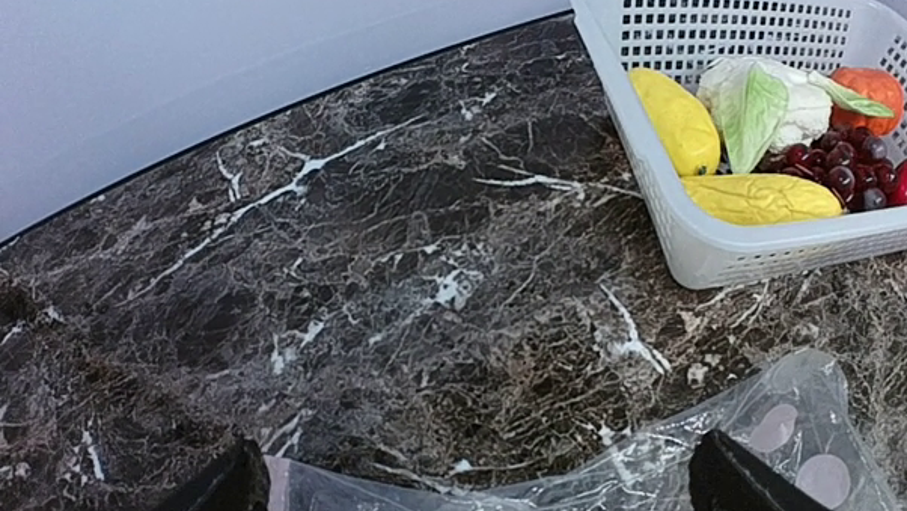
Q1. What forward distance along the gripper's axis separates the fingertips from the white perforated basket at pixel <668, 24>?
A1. 35.0 centimetres

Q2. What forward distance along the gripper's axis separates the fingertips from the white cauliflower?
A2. 24.6 centimetres

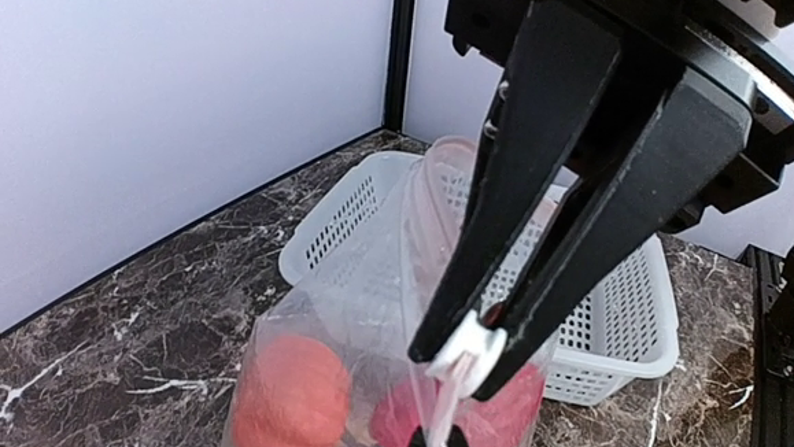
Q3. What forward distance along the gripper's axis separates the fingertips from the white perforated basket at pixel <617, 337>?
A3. 27.6 centimetres

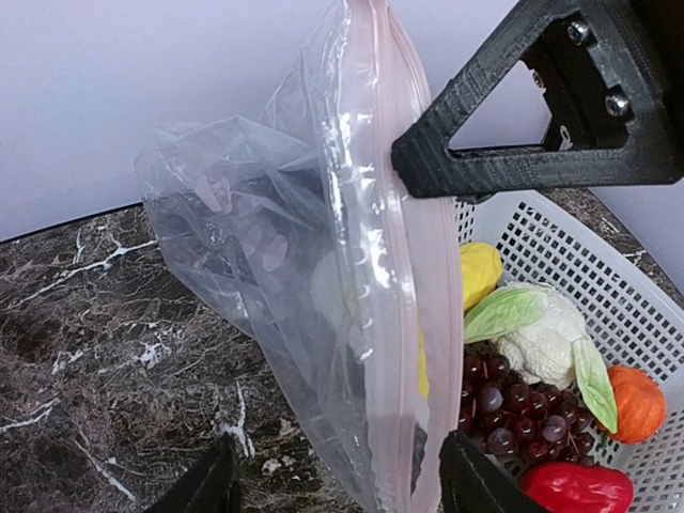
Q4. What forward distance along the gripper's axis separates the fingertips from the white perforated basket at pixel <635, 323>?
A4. 16.3 centimetres

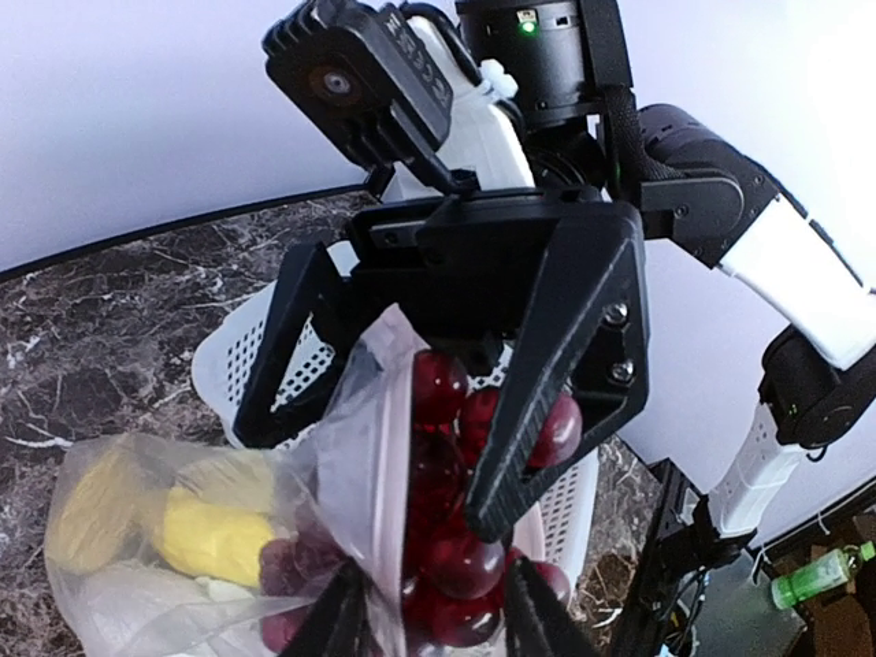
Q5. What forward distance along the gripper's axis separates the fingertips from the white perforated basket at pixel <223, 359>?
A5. 23.2 centimetres

